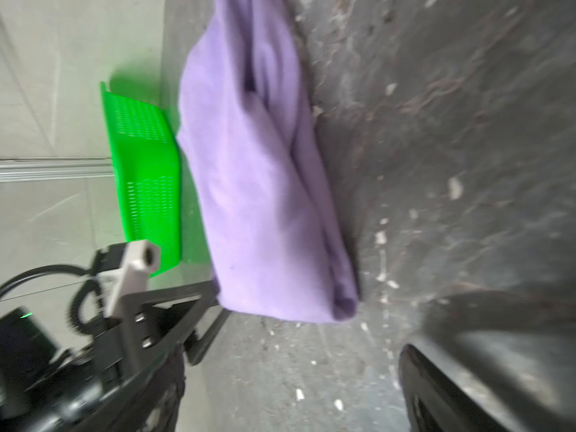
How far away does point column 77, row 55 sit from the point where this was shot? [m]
0.429 meters.
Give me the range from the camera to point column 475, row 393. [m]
0.086 meters.
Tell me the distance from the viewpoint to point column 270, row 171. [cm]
12.0 centimeters.
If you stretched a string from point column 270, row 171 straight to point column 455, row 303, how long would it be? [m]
0.092 meters.
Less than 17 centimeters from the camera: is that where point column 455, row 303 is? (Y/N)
Y.
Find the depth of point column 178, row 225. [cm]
50.7 centimeters.
